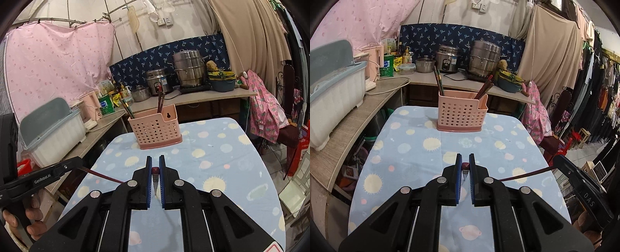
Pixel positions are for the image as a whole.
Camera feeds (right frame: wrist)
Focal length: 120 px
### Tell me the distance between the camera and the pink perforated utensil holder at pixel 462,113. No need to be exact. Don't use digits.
forty-three centimetres

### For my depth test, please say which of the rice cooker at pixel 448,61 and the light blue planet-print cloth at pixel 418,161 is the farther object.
the rice cooker

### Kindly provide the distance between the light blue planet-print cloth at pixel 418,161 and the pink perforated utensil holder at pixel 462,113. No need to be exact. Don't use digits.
twenty-two centimetres

